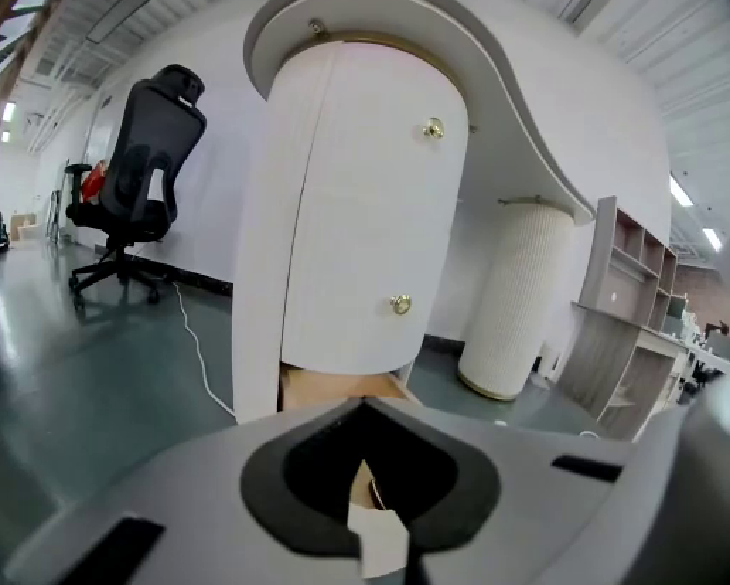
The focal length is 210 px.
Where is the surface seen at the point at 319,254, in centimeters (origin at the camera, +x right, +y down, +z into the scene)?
(-5.2, -4.4, 23.6)

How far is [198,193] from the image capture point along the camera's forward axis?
1005 mm

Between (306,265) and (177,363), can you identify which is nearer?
(306,265)

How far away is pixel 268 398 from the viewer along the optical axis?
0.976ft

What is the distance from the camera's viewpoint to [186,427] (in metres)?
0.335

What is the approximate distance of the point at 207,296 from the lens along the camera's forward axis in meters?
1.018

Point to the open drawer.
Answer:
[328, 391]

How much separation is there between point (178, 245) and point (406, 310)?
1.521 metres

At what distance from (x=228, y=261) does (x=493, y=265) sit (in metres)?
1.281

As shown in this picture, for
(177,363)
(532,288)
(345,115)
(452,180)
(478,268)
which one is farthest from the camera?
(478,268)

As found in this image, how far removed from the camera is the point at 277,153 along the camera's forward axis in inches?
8.72

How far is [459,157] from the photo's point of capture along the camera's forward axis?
0.286 m

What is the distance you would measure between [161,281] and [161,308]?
19.69 inches

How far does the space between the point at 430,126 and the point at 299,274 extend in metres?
0.238

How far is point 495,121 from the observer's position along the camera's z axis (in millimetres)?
311

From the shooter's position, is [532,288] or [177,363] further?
[532,288]

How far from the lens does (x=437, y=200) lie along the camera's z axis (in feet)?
0.861

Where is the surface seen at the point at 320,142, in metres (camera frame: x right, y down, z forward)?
(-0.049, -0.170, 0.209)
